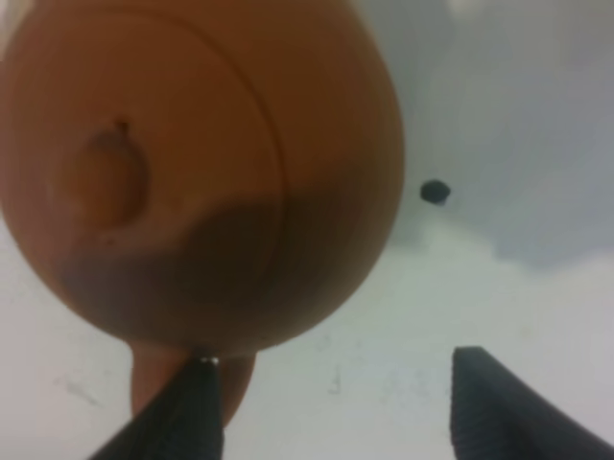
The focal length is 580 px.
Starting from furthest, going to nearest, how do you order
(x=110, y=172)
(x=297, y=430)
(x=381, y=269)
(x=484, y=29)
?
(x=297, y=430) → (x=381, y=269) → (x=484, y=29) → (x=110, y=172)

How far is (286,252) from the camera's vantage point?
0.10m

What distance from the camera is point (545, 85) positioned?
6.01 inches

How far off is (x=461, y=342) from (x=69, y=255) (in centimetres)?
11.9

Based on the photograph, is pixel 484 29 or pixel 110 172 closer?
pixel 110 172

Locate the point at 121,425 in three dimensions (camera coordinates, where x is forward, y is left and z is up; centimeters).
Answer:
(20.4, 6.5, -6.7)

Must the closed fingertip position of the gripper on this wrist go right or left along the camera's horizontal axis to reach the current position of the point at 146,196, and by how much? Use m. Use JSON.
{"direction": "left", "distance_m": 0.030}

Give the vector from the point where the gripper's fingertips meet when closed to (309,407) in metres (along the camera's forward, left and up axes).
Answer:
(0.073, 0.002, -0.028)

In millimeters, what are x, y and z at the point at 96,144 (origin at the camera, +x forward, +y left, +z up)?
(98, 35, 15)

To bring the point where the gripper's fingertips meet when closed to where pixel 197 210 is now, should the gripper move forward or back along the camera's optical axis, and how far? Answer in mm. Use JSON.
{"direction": "back", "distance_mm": 21}

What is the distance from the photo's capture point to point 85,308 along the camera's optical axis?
115mm

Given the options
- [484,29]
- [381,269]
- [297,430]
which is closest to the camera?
[484,29]

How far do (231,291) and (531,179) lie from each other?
3.79 inches

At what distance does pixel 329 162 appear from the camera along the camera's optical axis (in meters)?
0.10

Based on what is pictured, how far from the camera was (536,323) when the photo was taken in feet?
0.57

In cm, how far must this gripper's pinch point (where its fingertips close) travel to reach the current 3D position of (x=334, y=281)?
2.1

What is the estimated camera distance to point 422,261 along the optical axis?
17.2 cm

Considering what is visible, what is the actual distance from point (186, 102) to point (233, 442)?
0.14m

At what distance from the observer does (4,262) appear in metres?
0.19

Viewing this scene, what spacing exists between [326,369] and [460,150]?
0.08 meters

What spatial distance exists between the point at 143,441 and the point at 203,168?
0.04m

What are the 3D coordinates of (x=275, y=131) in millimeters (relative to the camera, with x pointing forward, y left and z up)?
(99, 6, 17)

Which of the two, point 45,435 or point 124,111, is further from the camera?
point 45,435

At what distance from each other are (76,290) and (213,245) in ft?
0.10

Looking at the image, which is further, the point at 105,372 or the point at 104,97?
the point at 105,372

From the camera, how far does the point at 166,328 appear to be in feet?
0.36

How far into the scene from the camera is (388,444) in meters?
0.19
